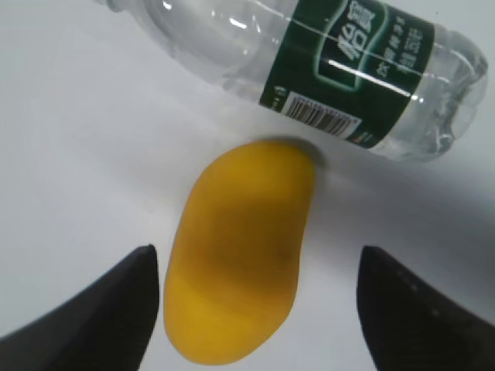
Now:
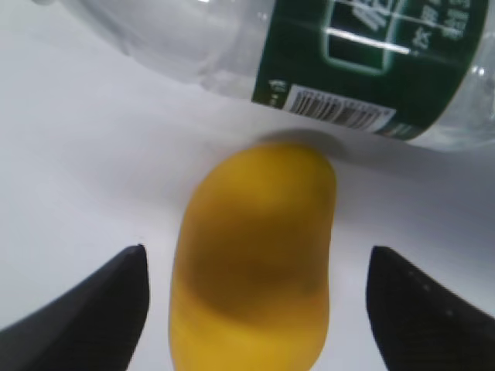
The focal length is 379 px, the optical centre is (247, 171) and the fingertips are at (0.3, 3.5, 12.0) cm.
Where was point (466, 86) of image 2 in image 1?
[410, 109]
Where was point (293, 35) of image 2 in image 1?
[295, 57]
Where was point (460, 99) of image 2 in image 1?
[406, 117]
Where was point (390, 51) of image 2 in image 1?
[360, 77]
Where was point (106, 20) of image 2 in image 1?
[162, 27]
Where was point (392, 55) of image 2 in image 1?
[361, 78]
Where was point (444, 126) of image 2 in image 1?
[395, 138]
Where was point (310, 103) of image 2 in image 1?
[301, 107]
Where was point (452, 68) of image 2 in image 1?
[401, 94]
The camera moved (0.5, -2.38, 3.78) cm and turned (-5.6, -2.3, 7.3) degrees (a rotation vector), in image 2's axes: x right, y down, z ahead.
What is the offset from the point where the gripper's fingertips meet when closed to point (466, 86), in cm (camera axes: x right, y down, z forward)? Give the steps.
Same point in image 1: (410, 109)
Lens distortion: small
With the camera's turn undone = (410, 109) rotated by (5.6, 2.3, -7.3) degrees = (420, 47)
Shift in x = 420 - 466 = -46 px
Pixels from centre = 420 - 247 = 173 px
Depth = (focal length * move right - pixels from centre * move ahead) / shift = (379 * 0.5 - 173 * 3.78) / (-46) = (189.5 - 653.94) / (-46) = -464.44 / (-46) = 10.1 cm
Right of the camera = (x - centre x) * depth / focal length = (466 - 247) * 10.1 / 379 = 5.8 cm
Down from the camera = (y - centre y) * depth / focal length = (86 - 171) * 10.1 / 379 = -2.3 cm
Offset = (right, down, depth) - fingertips = (5.8, -2.3, 10.1) - (0.3, 3.5, 12.0) = (5.5, -5.8, -1.9) cm
Between the fingers? no
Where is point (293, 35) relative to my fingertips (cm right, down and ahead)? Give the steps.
Same point in image 1: (295, 57)
Lens distortion: small
With the camera's turn undone = (295, 57) rotated by (5.6, 2.3, -7.3) degrees = (295, 8)
Shift in y = 8 - 35 = -27 px
Pixels from centre = 8 - 171 = -163 px
Depth = (focal length * move down - pixels from centre * move ahead) / shift = (379 * (-2.38) - (-163) * 3.78) / (-27) = (-902.02 - (-616.14)) / (-27) = -285.88 / (-27) = 10.6 cm
Right of the camera = (x - centre x) * depth / focal length = (293 - 247) * 10.6 / 379 = 1.3 cm
Down from the camera = (y - centre y) * depth / focal length = (35 - 171) * 10.6 / 379 = -3.8 cm
Offset = (right, down, depth) - fingertips = (1.3, -3.8, 10.6) - (0.3, 3.5, 12.0) = (1.0, -7.3, -1.4) cm
Between the fingers? no
